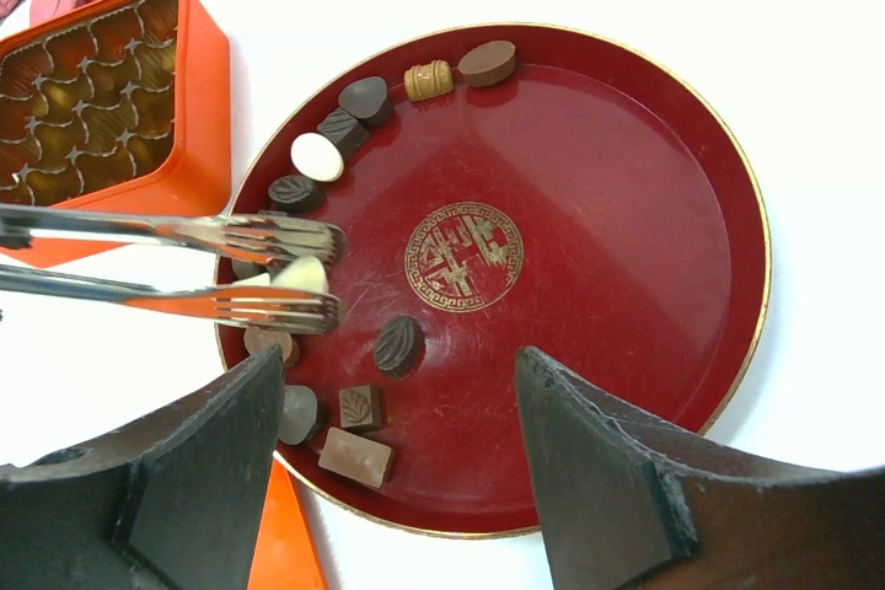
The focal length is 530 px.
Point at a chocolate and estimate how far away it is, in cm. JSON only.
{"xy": [487, 64], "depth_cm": 33.3}
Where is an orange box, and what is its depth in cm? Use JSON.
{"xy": [96, 138], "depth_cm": 38.7}
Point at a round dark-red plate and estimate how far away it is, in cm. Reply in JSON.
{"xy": [545, 205], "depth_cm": 30.7}
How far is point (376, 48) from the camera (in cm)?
39.0
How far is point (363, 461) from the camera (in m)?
0.271
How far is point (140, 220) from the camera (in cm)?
22.2
